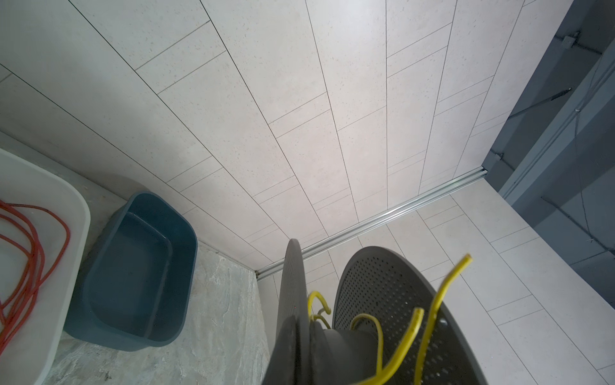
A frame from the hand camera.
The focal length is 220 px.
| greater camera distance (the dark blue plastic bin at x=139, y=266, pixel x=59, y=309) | the dark blue plastic bin at x=139, y=266 |
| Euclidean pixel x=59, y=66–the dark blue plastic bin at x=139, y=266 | 30.7 cm |
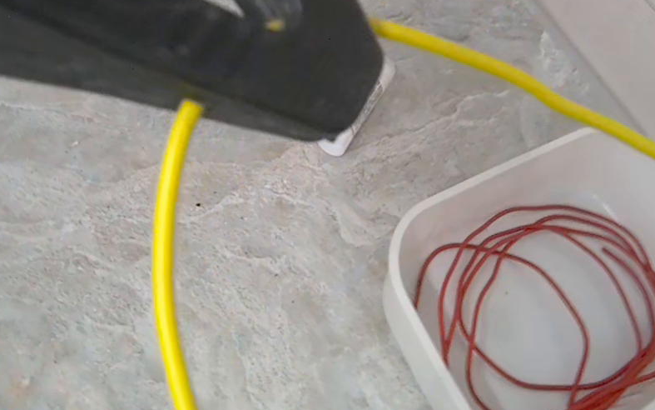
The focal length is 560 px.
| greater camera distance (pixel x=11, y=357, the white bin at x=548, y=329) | the white bin at x=548, y=329 |
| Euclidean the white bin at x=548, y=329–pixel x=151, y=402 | 27.1 cm |
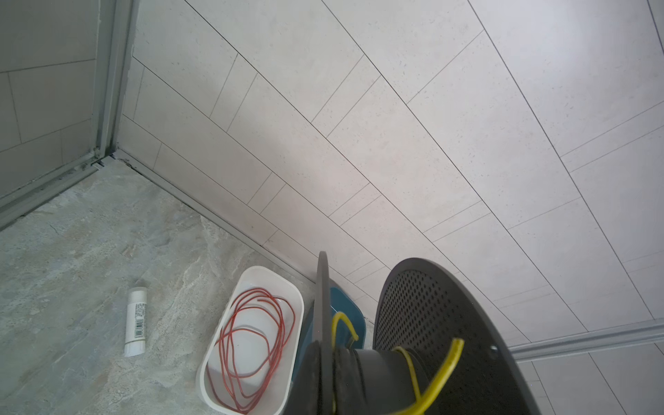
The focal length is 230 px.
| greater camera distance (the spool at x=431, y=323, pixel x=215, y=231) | pixel x=215, y=231 |
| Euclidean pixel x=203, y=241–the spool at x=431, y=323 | 51.2 cm |
